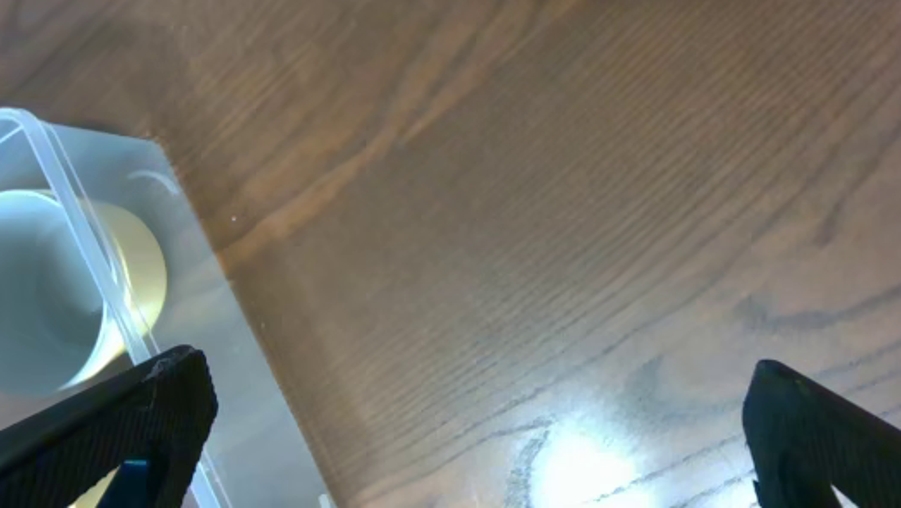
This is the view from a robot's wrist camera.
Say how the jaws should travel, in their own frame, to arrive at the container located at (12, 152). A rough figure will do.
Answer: 253 mm to the left, 33 mm down, 212 mm forward.
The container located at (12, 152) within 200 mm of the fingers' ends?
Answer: Nope.
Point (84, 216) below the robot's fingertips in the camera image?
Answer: Nope.
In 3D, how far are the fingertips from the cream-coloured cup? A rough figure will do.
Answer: 383 mm.
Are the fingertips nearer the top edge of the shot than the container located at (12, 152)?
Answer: Nope.
